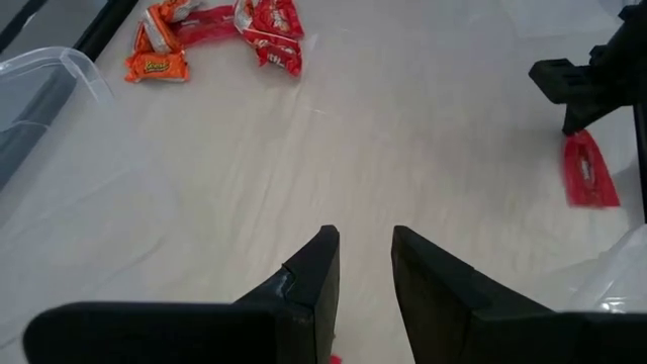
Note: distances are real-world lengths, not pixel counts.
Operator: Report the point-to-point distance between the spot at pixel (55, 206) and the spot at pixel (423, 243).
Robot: around 0.416 m
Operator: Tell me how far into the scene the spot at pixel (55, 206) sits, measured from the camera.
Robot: around 0.352 m
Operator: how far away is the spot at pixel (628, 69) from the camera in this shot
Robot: around 0.324 m
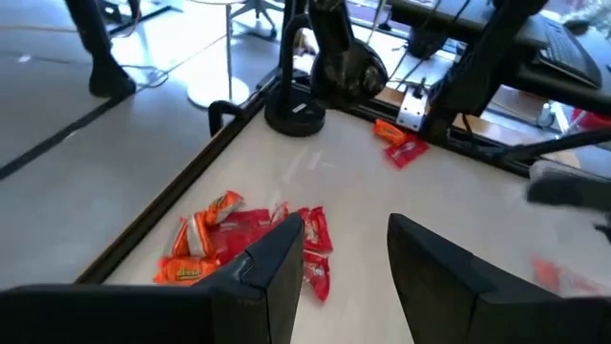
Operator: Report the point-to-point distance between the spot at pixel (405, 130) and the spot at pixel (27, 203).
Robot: around 1.709 m
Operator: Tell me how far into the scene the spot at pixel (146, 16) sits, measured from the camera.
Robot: around 2.807 m
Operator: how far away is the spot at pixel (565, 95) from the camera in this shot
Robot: around 0.855 m
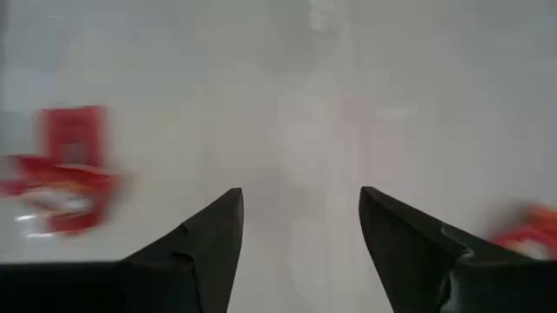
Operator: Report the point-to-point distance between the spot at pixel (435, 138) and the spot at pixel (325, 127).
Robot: around 0.108 m
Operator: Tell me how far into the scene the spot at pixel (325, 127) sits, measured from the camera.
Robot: around 0.273 m
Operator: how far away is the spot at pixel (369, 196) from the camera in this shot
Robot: around 0.099 m
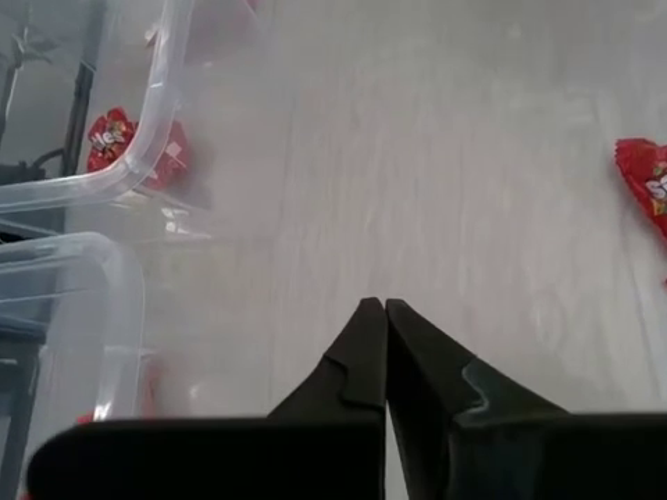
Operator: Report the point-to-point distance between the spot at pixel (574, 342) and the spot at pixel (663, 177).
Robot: around 0.098 m
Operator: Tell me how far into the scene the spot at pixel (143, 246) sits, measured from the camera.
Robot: around 0.388 m
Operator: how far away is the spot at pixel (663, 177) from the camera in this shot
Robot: around 0.229 m
